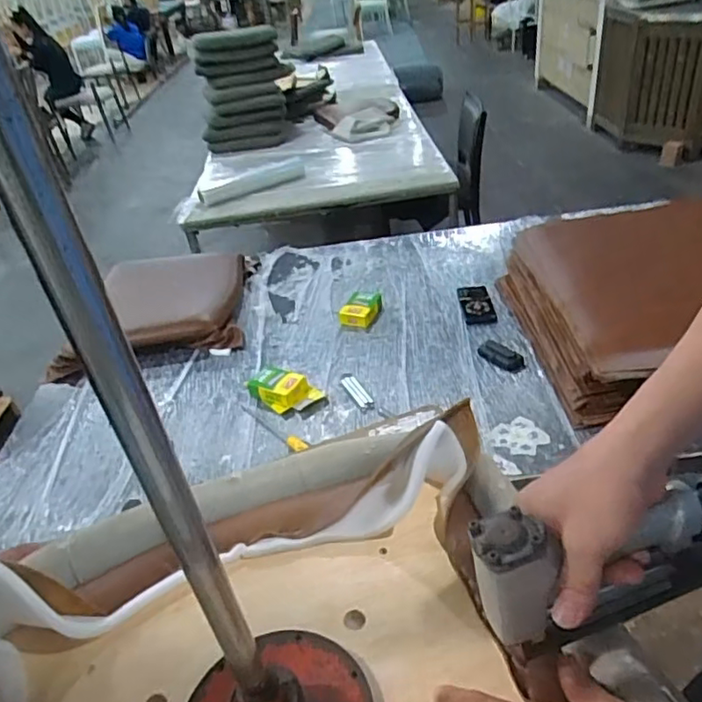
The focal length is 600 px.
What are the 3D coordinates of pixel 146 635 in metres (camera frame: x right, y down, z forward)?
(-0.176, 0.246, 0.520)

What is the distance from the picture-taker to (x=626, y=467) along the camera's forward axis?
38.1cm

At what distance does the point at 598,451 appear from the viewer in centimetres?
39.9

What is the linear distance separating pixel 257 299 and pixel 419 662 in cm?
126.3

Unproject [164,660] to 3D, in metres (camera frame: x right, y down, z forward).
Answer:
(-0.156, 0.260, 0.505)

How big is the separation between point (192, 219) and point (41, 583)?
205.4cm

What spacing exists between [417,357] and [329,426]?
11.45 inches

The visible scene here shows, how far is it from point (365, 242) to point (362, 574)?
1.408 metres

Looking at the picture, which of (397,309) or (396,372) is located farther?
(397,309)

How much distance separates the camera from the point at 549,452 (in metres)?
1.097

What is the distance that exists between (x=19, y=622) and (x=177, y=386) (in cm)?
87.0

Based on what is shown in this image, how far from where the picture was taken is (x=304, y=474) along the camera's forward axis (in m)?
0.638

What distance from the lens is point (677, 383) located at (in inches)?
14.91

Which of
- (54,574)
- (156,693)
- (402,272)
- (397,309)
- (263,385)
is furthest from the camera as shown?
(402,272)

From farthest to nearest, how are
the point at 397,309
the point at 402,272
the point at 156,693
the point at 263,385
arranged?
1. the point at 402,272
2. the point at 397,309
3. the point at 263,385
4. the point at 156,693

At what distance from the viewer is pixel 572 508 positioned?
39.2 cm

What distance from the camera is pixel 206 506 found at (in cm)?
60.9

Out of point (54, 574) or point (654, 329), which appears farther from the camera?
point (654, 329)

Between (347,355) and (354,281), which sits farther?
(354,281)

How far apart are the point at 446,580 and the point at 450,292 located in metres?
1.126

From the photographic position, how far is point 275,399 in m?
1.287

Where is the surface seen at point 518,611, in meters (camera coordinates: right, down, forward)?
(0.118, 0.183, 0.410)

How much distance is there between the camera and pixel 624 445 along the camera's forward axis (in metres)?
0.386
